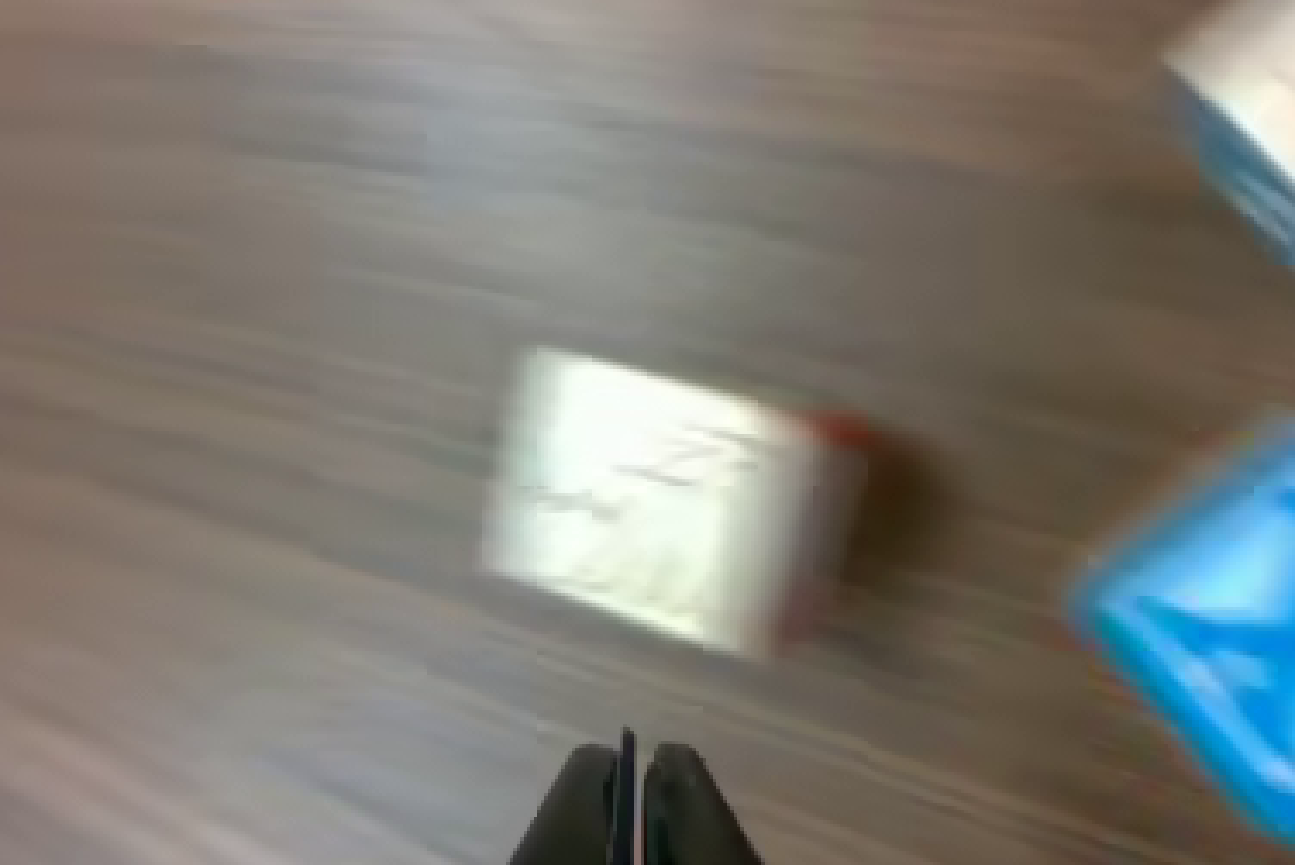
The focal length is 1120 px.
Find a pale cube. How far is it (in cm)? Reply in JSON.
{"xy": [666, 501], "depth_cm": 13.1}
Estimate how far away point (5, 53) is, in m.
0.221
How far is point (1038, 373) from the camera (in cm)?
14.3
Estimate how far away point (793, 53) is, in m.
0.156
